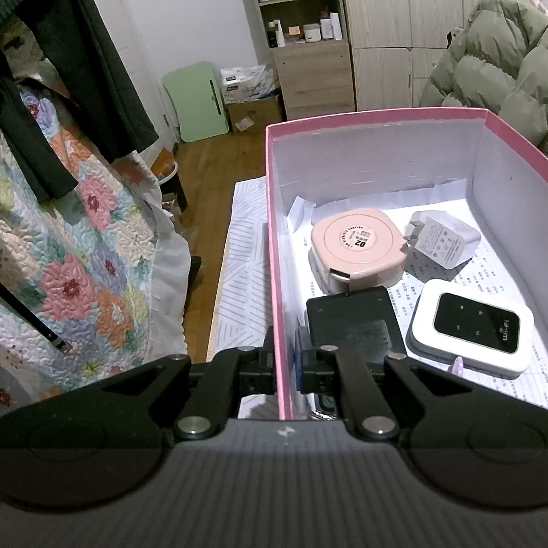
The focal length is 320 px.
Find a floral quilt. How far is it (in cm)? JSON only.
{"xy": [75, 256], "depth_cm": 61.8}
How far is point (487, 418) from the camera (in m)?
0.053
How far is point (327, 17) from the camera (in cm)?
142.7
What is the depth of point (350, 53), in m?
1.527
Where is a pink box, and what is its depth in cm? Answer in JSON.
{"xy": [333, 158], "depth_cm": 25.3}
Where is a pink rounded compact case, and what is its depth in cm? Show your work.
Position in the image: (358, 246)
Edge pixels: (313, 254), (406, 243)
Size in the image = √((406 - 313)² + (254 - 243)²) = 94 px
Actual size ≈ 7.3 cm
Distance = focal length · actual size / size in the image = 320 · 7.3 / 94 = 24.9 cm
